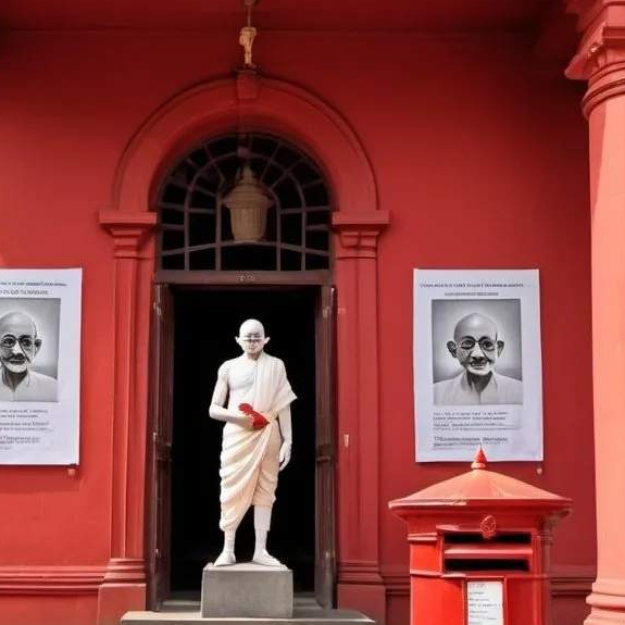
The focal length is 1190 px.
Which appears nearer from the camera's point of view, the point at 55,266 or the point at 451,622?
the point at 451,622

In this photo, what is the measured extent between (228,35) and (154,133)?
42.6 inches

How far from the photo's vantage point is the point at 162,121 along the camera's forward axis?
10.1 metres

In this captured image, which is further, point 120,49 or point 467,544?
point 120,49

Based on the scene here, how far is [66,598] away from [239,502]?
5.86 feet

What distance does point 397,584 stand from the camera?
31.9ft

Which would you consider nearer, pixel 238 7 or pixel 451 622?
pixel 451 622

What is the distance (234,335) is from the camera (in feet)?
46.2

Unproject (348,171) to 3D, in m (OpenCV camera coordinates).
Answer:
(0.30, -1.20, 10.14)

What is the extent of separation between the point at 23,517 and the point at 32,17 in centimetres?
419

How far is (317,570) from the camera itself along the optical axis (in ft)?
32.3

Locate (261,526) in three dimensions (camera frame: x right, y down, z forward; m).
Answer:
(-0.38, 1.60, 8.92)

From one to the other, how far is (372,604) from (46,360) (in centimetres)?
333

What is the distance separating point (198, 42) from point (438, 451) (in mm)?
4056

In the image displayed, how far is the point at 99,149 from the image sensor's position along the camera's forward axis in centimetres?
1012

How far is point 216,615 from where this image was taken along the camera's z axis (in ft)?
27.7

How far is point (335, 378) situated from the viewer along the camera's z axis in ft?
32.7

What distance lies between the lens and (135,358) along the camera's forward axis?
9.86 m

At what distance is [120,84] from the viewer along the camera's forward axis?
10.2 metres

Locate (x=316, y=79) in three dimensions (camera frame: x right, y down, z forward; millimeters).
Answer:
(36, -2016, 10323)

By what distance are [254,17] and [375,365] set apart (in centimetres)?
311
